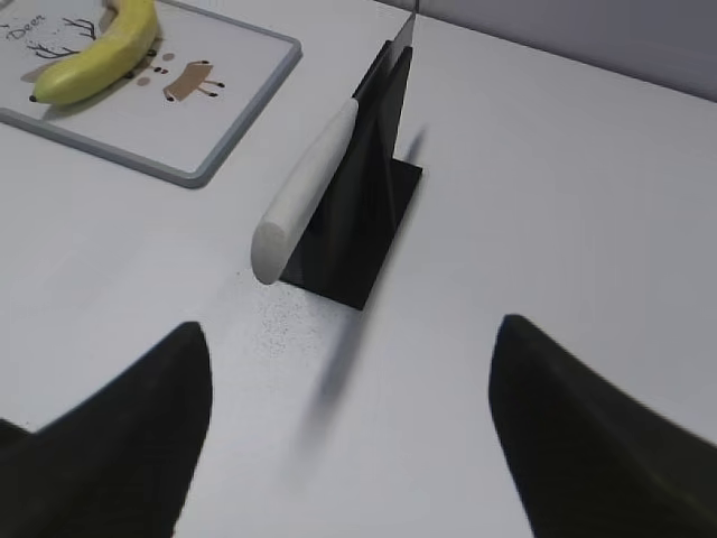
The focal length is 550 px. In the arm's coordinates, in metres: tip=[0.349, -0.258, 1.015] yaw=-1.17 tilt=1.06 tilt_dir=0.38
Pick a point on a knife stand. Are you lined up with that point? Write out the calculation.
Knife stand: pixel (359, 224)
Where the gripper would land if it went straight down: below the image
Offset right in the image ~ 0.017 m
Offset up in the image ~ 0.213 m
Image right, in the arm's axes = (cos(yaw), sin(yaw)) = (cos(-1.17), sin(-1.17)) = (0.390, -0.921)
Image up, in the arm's axes = (-sin(yaw), cos(yaw)) = (0.921, 0.390)
Move = offset right * image right + offset up * image up = 0.017 * (0.390, -0.921) + 0.213 * (0.921, 0.390) = (0.203, 0.067) m
New position = tip + move = (0.349, -0.258) + (0.203, 0.067) = (0.552, -0.191) m
Distance to move = sqrt(0.203**2 + 0.067**2) = 0.214 m
Lined up (within 0.02 m)? 0.214 >= 0.02, so no
